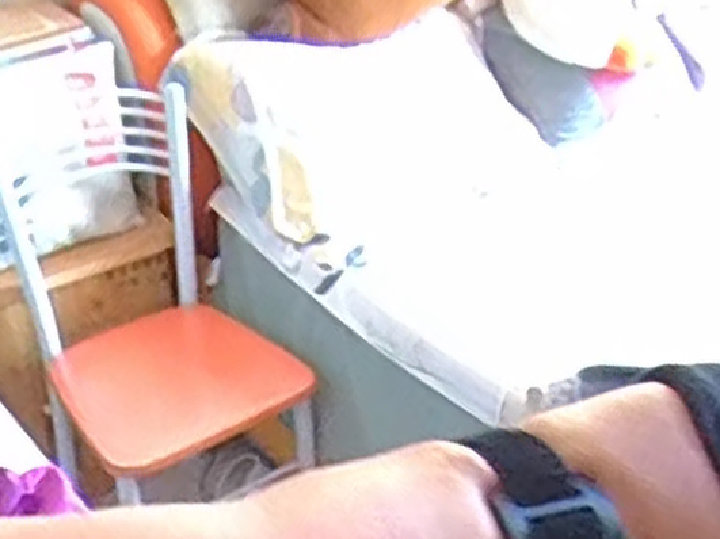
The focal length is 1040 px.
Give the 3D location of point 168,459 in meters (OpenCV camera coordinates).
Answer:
(-0.282, 0.282, 1.549)

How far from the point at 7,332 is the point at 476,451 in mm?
1568

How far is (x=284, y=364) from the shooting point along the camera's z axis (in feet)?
5.569

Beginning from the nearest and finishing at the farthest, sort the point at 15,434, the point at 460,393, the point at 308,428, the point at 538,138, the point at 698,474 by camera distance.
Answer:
1. the point at 698,474
2. the point at 15,434
3. the point at 460,393
4. the point at 308,428
5. the point at 538,138

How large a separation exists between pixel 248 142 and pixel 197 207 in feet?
0.497

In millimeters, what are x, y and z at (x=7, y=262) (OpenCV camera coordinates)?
(-556, -12, 1662)

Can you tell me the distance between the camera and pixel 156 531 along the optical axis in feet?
0.734

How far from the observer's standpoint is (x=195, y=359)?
5.774 ft

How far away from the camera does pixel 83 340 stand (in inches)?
68.34

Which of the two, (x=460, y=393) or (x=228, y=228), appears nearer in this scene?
(x=460, y=393)

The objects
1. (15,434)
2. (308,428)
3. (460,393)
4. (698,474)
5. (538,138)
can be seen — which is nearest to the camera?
(698,474)

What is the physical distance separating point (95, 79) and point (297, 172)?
37.8cm

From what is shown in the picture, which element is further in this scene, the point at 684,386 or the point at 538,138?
the point at 538,138

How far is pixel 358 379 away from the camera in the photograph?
1654 mm

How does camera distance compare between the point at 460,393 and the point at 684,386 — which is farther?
the point at 460,393

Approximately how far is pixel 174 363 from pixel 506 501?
1.521m

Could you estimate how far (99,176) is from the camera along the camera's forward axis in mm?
1742

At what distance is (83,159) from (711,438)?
5.041ft

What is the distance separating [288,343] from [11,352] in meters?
0.453

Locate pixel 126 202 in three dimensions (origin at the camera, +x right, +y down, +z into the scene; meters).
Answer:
(-0.406, -0.117, 1.827)

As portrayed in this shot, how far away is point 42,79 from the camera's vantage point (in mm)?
1716

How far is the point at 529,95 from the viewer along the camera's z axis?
79.27 inches

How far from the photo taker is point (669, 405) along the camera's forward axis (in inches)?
11.82
